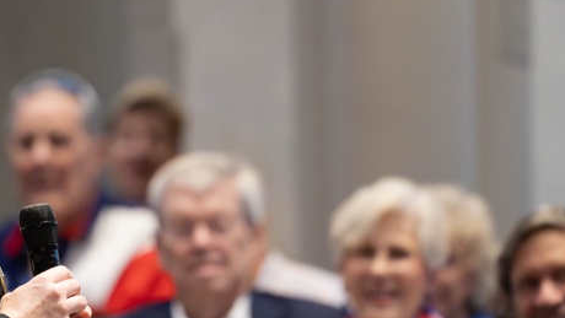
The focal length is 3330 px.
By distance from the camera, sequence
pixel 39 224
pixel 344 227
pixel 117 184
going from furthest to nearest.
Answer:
pixel 117 184 > pixel 344 227 > pixel 39 224

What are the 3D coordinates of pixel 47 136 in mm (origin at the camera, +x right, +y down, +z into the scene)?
(-875, -82, 12372)

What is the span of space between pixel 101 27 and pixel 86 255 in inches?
256

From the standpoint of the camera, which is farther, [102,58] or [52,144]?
[102,58]

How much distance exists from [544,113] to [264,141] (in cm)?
189

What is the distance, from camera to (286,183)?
53.3 feet

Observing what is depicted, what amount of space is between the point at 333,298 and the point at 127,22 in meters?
5.63

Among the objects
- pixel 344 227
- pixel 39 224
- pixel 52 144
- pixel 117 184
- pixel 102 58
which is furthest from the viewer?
pixel 102 58

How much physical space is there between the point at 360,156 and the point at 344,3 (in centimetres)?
74

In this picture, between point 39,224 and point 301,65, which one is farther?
point 301,65

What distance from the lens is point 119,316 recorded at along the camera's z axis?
10.5m

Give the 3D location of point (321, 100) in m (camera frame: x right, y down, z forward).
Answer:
(0.19, -0.29, 16.32)

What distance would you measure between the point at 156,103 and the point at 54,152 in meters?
2.02

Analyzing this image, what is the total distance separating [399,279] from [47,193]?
2.93 metres

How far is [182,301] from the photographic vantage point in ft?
34.2

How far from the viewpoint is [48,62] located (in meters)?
18.7

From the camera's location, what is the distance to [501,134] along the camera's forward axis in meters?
16.9

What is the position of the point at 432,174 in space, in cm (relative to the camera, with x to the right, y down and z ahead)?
(71, 8, 1568)

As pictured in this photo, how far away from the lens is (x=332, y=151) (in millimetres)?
16161

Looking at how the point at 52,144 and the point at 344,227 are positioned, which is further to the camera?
the point at 52,144

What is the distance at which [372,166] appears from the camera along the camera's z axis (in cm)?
1583

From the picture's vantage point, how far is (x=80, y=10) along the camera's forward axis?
18.6 meters

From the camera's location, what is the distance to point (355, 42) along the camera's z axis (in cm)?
1587
